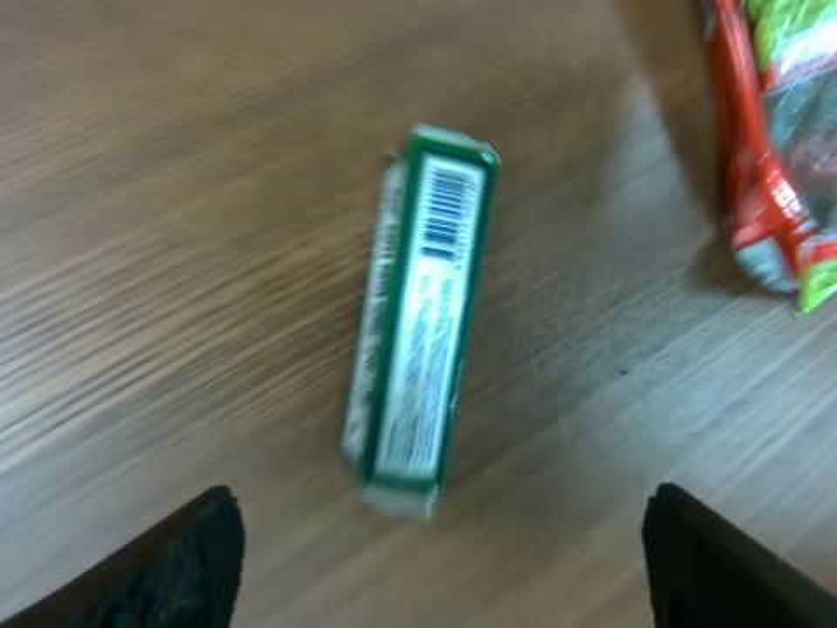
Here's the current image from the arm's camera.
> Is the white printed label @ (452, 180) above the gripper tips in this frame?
Yep
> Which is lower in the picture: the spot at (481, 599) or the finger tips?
The spot at (481, 599)
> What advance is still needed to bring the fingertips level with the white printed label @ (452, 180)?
Around 3.1 inches
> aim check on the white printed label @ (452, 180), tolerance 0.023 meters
Nope
